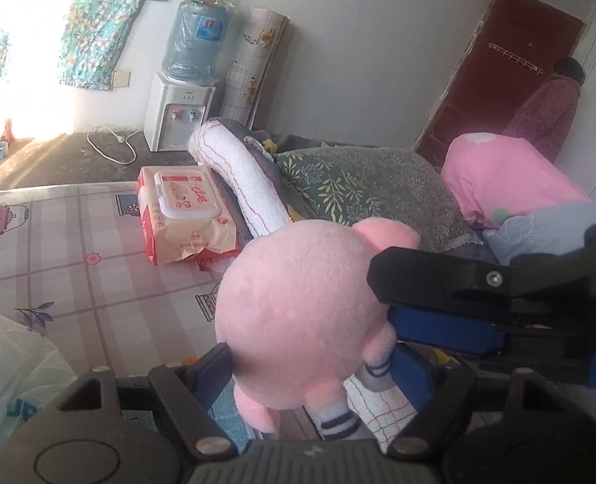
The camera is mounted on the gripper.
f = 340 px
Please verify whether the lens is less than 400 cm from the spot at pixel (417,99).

Yes.

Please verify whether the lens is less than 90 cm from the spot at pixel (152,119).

No.

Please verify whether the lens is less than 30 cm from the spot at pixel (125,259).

No.

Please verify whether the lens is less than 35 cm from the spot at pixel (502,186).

No.

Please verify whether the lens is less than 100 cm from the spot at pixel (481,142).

Yes.

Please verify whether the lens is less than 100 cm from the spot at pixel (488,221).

Yes.

